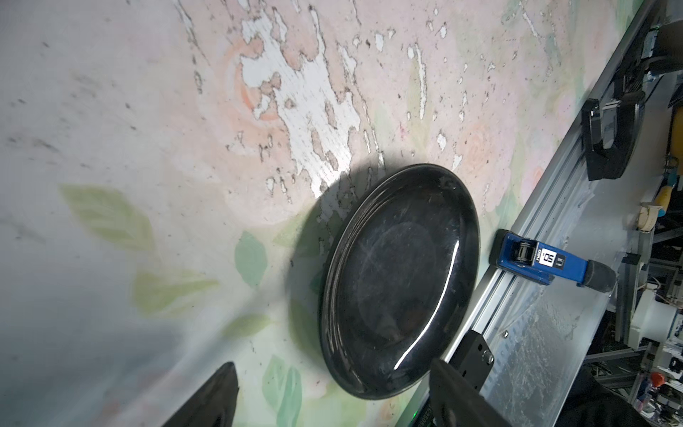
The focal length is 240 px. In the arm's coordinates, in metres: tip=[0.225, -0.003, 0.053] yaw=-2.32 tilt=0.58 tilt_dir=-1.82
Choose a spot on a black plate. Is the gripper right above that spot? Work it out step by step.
Black plate: pixel (404, 257)
Where the gripper would land: (287, 315)
Gap right in the picture ~ 0.084 m
Gap up in the picture ~ 0.020 m
Picture right, in the arm's axes = (cos(yaw), sin(yaw)) = (cos(-2.32), sin(-2.32)) = (-0.681, -0.732)
Picture up, in the arm's axes = (-sin(yaw), cos(yaw)) = (0.732, -0.681)
Move = gap right * picture right + gap up * picture up = 0.084 * (-0.681, -0.732) + 0.020 * (0.732, -0.681) = (-0.043, -0.075) m
Goal = tip + move = (0.225, -0.003) + (-0.043, -0.075) = (0.182, -0.078) m
Distance to move = sqrt((-0.043)**2 + (-0.075)**2) = 0.086 m
Lined up (within 0.02 m)? 0.086 >= 0.02, so no
